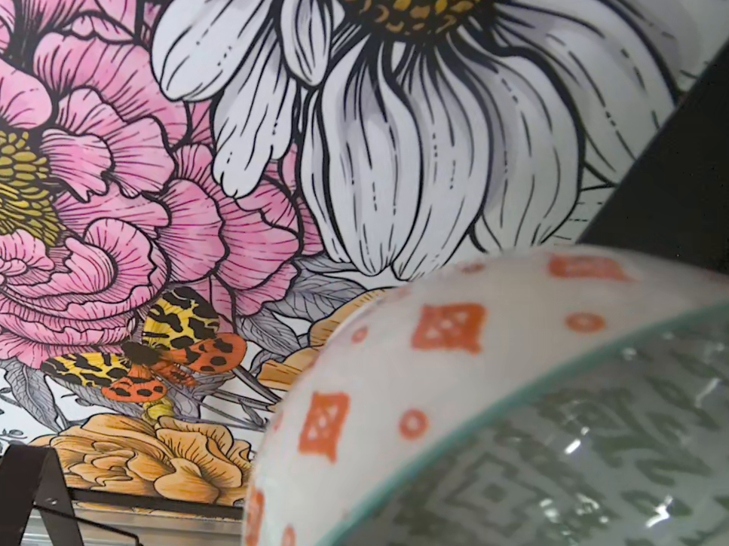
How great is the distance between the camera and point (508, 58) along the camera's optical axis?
8.01 inches

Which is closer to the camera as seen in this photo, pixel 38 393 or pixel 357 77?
pixel 357 77

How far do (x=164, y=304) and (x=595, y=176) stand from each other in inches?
8.93

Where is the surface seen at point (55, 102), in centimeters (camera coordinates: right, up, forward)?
(-12.6, 6.5, 18.8)

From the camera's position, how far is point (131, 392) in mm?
357

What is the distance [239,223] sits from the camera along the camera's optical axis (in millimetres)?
247

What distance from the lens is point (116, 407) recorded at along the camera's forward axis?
37.1 centimetres

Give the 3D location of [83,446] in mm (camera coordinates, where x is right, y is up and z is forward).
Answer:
(-259, -151, 420)

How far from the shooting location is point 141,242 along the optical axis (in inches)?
9.76

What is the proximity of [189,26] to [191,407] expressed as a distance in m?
0.28

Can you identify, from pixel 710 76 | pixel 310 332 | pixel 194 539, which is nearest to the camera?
pixel 710 76

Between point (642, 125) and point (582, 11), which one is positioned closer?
point (582, 11)

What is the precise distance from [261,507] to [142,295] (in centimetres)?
22.7

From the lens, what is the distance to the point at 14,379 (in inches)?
13.07

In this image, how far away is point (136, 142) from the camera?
0.678 feet

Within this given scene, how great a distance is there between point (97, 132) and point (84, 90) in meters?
0.02

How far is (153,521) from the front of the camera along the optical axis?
55.0 centimetres

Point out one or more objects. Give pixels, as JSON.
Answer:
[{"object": "orange-white bowl", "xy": [482, 449]}]
